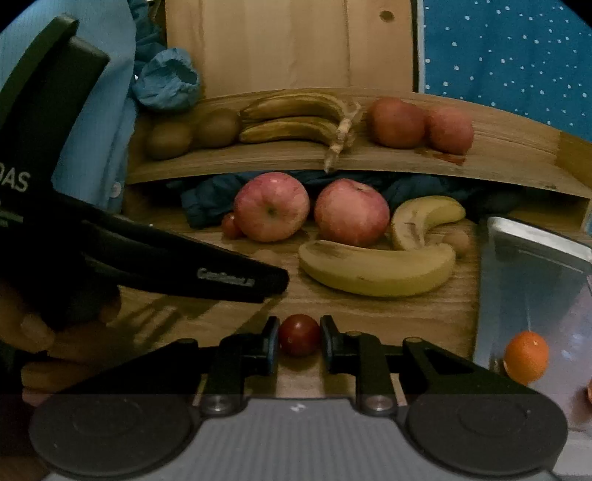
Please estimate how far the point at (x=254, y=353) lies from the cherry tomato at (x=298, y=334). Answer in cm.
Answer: 4.3 cm
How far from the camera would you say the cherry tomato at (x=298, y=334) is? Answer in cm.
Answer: 12.9 cm
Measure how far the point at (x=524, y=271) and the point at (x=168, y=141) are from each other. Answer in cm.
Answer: 42.4 cm
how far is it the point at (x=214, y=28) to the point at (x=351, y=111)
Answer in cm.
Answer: 24.9 cm
